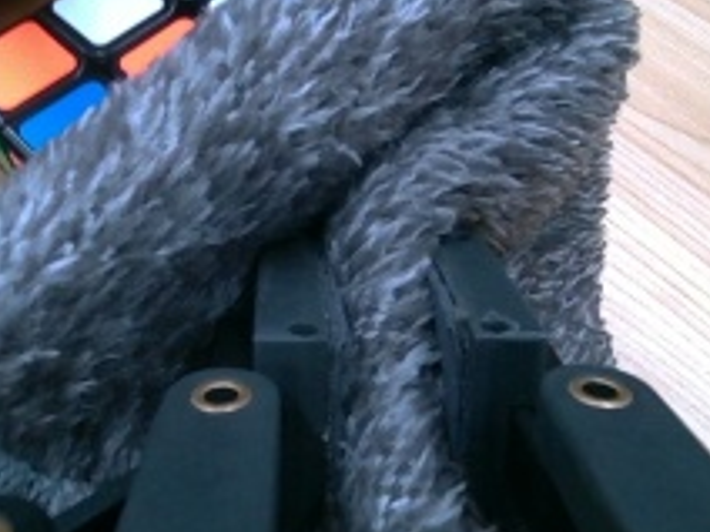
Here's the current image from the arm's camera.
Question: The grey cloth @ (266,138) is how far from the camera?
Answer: It's roughly 8.1 centimeters from the lens.

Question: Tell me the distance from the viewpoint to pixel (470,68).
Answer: Roughly 9.4 centimeters from the viewpoint.

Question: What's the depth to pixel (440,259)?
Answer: I'd say 8.8 centimeters.

